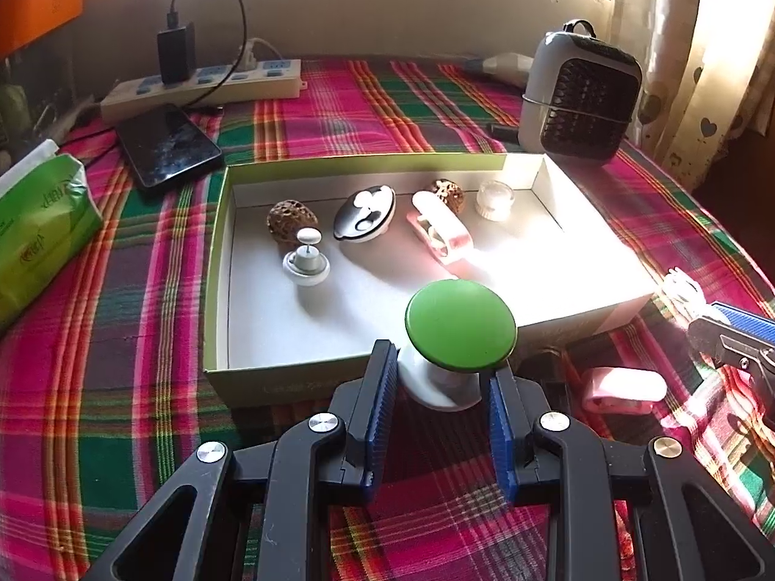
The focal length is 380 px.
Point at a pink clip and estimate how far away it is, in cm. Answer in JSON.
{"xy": [440, 234], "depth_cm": 22.1}
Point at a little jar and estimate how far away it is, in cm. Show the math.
Location: (495, 200)
Edges: (476, 194), (512, 206)
Span in the image = sqrt((512 - 476)^2 + (206 - 194)^2) = 38 px
True span ≈ 2.8 cm
Distance = focal length * true span / span in the image = 380 * 2.8 / 38 = 28.0 cm
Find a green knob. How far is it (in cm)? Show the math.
Location: (460, 325)
Edges: (404, 318), (517, 333)
Span in the image = sqrt((517 - 404)^2 + (333 - 318)^2) = 114 px
True span ≈ 3.3 cm
Distance = focal length * true span / span in the image = 380 * 3.3 / 114 = 11.0 cm
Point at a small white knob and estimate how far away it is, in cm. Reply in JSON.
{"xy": [306, 261], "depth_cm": 19.0}
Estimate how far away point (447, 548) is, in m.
0.120
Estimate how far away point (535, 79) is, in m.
0.311
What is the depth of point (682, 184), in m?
0.845
